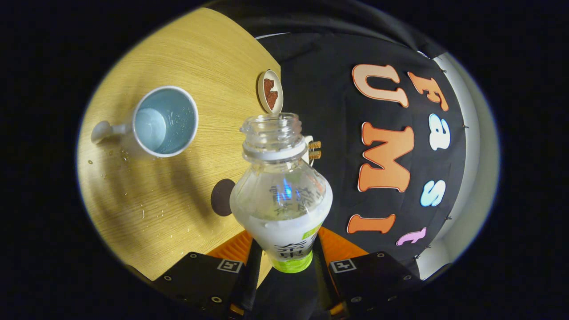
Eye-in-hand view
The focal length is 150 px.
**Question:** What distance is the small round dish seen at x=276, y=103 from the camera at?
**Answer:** 57.6 centimetres

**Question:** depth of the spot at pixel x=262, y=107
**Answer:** 53.2 centimetres

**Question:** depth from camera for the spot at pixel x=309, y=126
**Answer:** 65.8 centimetres

